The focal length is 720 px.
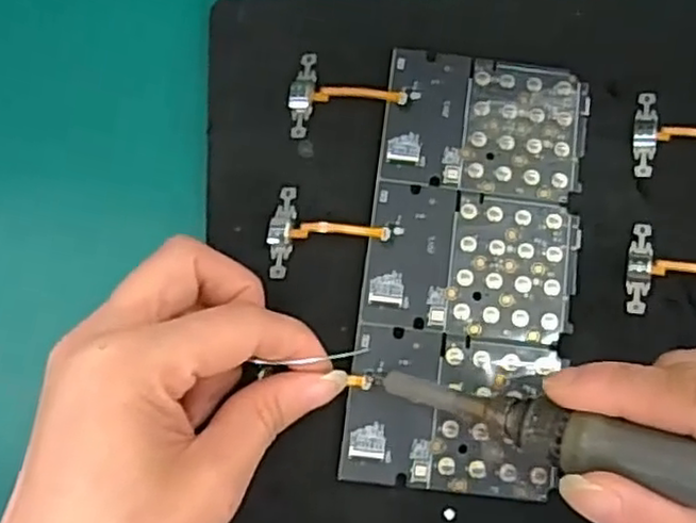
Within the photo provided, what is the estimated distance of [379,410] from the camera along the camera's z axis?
0.863 feet

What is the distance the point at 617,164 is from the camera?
0.911ft

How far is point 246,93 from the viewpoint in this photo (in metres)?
0.291

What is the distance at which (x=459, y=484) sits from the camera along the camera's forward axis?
257 millimetres

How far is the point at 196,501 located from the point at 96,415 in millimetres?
39

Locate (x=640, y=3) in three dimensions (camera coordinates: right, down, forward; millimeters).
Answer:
(126, -111, 293)

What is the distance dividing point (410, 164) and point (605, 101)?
8.6 cm

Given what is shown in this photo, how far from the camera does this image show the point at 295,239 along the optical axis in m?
0.278

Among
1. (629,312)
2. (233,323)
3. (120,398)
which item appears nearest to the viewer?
(120,398)

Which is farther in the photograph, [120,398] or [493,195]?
[493,195]

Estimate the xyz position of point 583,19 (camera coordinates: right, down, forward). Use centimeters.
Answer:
(10.0, -10.3, 29.3)

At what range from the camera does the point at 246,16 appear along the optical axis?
0.297 meters

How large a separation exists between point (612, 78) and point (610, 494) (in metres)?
0.178

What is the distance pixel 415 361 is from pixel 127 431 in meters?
0.104

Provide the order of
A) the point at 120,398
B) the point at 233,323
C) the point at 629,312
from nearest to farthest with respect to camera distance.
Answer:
1. the point at 120,398
2. the point at 233,323
3. the point at 629,312

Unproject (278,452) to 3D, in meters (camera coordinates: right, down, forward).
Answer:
(-0.025, 0.069, 0.268)

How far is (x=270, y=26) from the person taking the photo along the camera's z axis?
0.968ft

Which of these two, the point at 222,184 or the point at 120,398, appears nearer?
the point at 120,398

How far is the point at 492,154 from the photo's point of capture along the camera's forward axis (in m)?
0.277

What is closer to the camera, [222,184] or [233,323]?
[233,323]

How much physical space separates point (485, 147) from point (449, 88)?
0.028 m

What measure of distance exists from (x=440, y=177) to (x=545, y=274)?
56mm

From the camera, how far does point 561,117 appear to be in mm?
278
